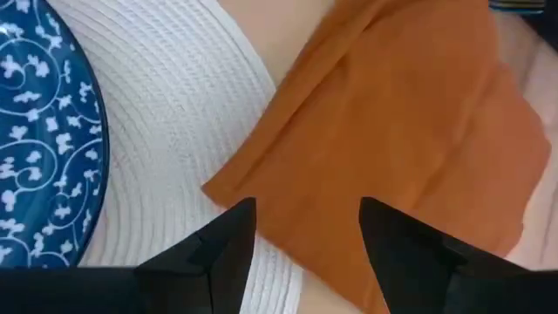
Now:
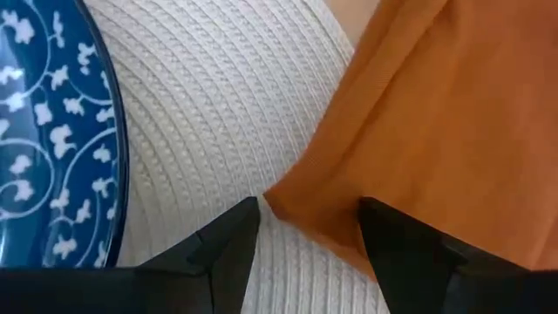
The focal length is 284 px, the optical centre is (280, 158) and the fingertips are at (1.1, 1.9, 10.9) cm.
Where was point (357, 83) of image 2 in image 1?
[273, 112]
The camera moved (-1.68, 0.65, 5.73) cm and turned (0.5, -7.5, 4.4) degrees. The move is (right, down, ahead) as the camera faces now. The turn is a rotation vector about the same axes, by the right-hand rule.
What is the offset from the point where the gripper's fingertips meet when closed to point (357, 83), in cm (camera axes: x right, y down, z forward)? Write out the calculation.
Same point in image 1: (273, 112)
Lens distortion: small
With the camera's turn undone = (273, 112) rotated by (-0.5, 7.5, -4.4) degrees = (307, 114)
Parallax in x = 307 - 357 = -50 px
Pixels from centre = 307 - 280 = 27 px
Depth = (focal length × move right - pixels from centre × move ahead) / parallax = (284 × (-1.68) - 27 × 5.73) / (-50) = (-477.12 - 154.71) / (-50) = -631.83 / (-50) = 12.6 cm
Right of the camera = (x - centre x) × depth / focal length = (357 - 280) × 12.6 / 284 = 3.4 cm
Down from the camera = (y - centre y) × depth / focal length = (83 - 158) × 12.6 / 284 = -3.3 cm
From the fingertips = (right, down, depth) - fingertips = (3.4, -3.3, 12.6) - (1.1, 1.9, 10.9) = (2.3, -5.2, 1.7) cm
Is that point where the fingertips would close? no
